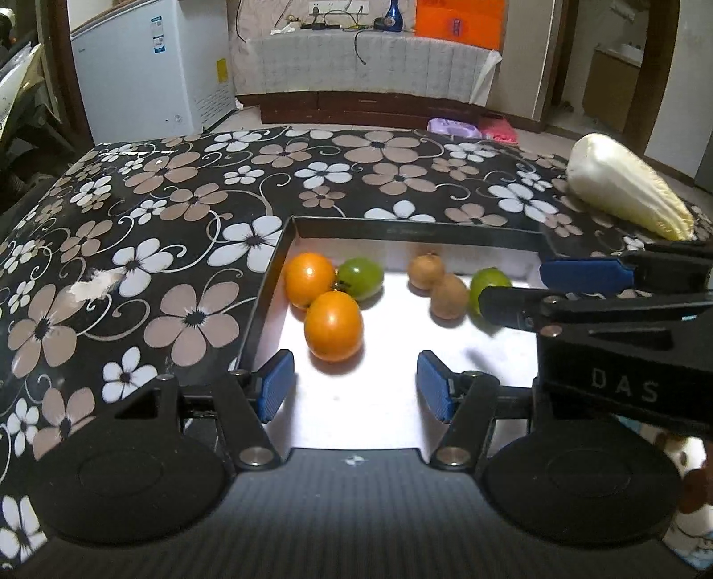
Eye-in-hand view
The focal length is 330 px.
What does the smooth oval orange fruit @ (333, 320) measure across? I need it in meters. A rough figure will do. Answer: 0.03 meters
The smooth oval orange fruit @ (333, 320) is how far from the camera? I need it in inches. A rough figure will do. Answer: 7 inches
